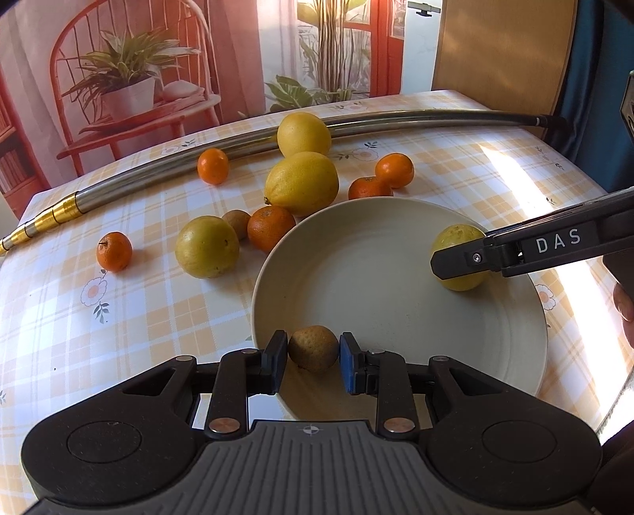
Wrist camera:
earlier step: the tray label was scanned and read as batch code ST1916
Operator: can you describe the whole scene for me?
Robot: a table with a checked, flowery cloth holds a pale round plate, with yellow, orange and brown fruits scattered around it and a long metal pole lying behind. a black gripper in front has a small brown round item between its jaws, and another gripper marked "DAS" on the right is at a yellow fruit over the plate. behind the table there's a picture-like backdrop of a pink chair with a potted plant.
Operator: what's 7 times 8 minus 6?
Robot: 50
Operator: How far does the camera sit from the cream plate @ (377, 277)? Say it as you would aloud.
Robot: twenty-one centimetres
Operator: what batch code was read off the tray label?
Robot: ST1916
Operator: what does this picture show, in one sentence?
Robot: two black grippers are handling round fruit-like items over a pale plate on a checked tablecloth, with more fruit lying nearby.
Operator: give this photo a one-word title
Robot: fruit
